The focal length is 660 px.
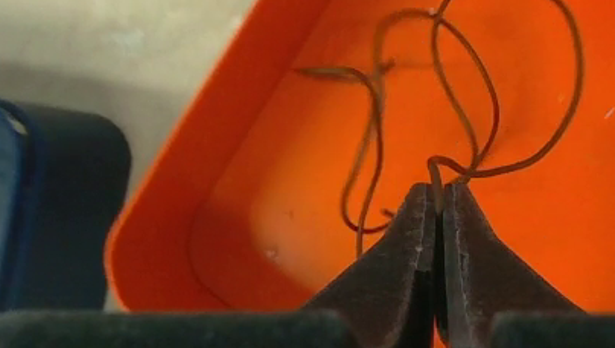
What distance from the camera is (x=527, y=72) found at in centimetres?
23.9

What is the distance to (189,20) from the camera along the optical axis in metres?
0.28

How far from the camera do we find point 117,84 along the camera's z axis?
0.29 meters

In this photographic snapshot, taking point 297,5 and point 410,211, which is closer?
point 410,211

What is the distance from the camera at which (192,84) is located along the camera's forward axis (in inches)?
11.17

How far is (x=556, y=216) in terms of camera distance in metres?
0.24

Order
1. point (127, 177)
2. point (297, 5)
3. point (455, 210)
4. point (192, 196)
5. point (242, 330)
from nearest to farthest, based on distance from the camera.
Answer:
point (242, 330) → point (455, 210) → point (297, 5) → point (192, 196) → point (127, 177)

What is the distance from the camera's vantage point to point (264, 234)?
270 millimetres

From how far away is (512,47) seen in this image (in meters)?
0.24

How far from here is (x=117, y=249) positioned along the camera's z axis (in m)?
0.23

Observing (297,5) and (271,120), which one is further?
(271,120)

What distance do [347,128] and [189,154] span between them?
6.1 centimetres

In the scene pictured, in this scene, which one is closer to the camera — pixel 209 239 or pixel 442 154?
pixel 442 154

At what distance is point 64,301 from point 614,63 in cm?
22.1

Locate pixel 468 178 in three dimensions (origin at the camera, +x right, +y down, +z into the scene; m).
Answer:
(0.061, 0.002, 0.246)

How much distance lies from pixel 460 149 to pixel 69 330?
22.1 centimetres

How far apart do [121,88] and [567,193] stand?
0.19 meters

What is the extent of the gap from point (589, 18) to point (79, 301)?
0.22m

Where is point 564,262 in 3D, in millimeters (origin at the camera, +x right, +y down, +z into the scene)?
(95, 33, 235)

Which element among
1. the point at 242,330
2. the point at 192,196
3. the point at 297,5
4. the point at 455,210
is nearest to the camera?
the point at 242,330

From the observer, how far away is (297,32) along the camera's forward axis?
0.25m

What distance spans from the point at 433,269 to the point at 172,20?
220mm

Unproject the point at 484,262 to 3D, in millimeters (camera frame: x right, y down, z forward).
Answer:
(26, 13, 94)
